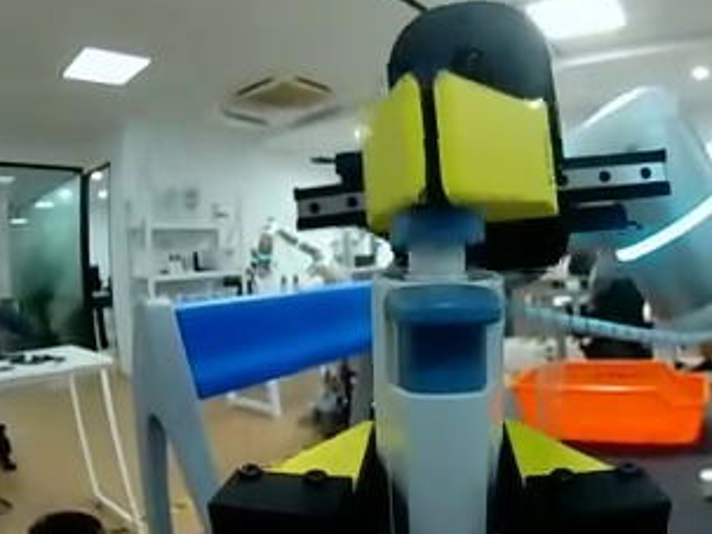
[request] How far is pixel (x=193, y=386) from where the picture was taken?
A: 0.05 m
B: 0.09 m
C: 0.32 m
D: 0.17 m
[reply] C
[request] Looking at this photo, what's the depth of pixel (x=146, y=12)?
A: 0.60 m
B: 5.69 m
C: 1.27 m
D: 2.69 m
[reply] D
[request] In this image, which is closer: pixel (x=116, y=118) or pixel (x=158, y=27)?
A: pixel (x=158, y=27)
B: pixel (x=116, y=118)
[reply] A
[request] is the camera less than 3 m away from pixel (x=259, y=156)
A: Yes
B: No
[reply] B
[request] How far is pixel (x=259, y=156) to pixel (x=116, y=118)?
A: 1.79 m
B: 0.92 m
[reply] A
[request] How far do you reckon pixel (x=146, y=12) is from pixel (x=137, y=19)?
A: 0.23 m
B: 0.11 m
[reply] B
